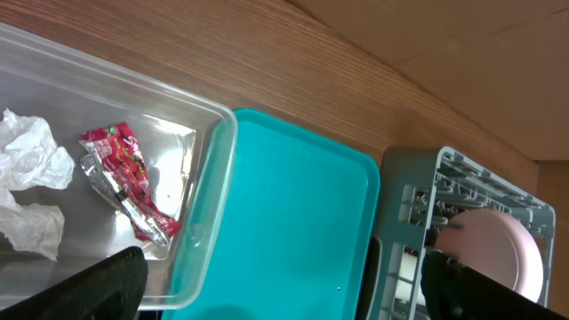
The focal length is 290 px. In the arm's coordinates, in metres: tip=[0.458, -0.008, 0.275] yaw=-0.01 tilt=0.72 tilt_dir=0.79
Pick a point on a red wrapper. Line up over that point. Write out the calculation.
Red wrapper: at (113, 139)
Spot straight below the gripper: (158, 195)
Offset right in the image ≈ -0.048 m
Offset up in the image ≈ 0.060 m
Image right, in the arm's axes = (cos(yaw), sin(yaw)) = (cos(-0.01), sin(-0.01)) = (1.000, -0.010)
Image up, in the arm's axes = (-sin(yaw), cos(yaw)) = (0.010, 1.000)
Move = offset right × image right + offset up × image up = -0.048 × (1.000, -0.010) + 0.060 × (0.010, 1.000) = (-0.047, 0.060) m
Goal = tip + move = (0.458, -0.008) + (-0.047, 0.060) = (0.411, 0.052) m
Distance to move = √((-0.047)² + 0.060²) = 0.076 m
Lined up already (within 0.02 m)? 0.076 ≥ 0.02, so no
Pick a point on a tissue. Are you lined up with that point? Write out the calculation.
Tissue: at (36, 164)
Spot straight below the gripper: (158, 195)
Offset right in the image ≈ -0.107 m
Offset up in the image ≈ 0.034 m
Image right, in the arm's axes = (cos(yaw), sin(yaw)) = (cos(-0.01), sin(-0.01)) = (1.000, -0.010)
Image up, in the arm's axes = (-sin(yaw), cos(yaw)) = (0.010, 1.000)
Move = offset right × image right + offset up × image up = -0.107 × (1.000, -0.010) + 0.034 × (0.010, 1.000) = (-0.107, 0.035) m
Goal = tip + move = (0.458, -0.008) + (-0.107, 0.035) = (0.351, 0.027) m
Distance to move = √((-0.107)² + 0.035²) = 0.113 m
Lined up (within 0.02 m)? 0.113 ≥ 0.02, so no
